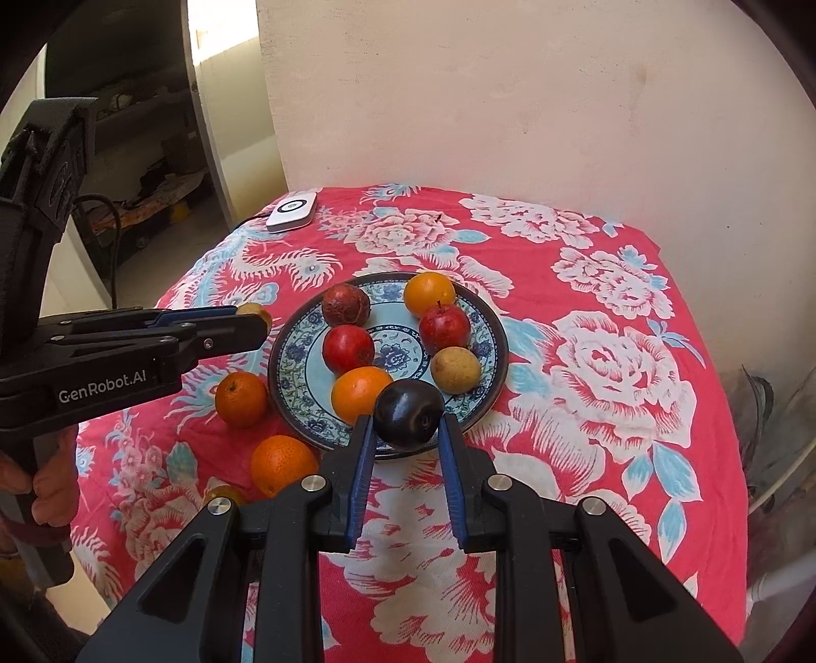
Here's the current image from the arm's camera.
**Question:** which one closer to camera, the bigger orange at x=355, y=392 or the plate?
**Answer:** bigger orange

**Question:** Give me the range from the camera to the dark fruit at x=409, y=408. In mm, please. Digits only.
**Answer:** 110

**Question:** Measure the width of the dark fruit at x=409, y=408 from the image. In mm, please. Digits only.
**Answer:** 25

**Question:** What depth would a depth sensor at the camera report for the smaller orange at x=429, y=288? In mm, please. Digits only.
**Answer:** 198

**Question:** I need the actual distance from the smaller orange at x=429, y=288 to the dark fruit at x=409, y=408, not the on-screen one. In mm, please. Digits only.
**Answer:** 106

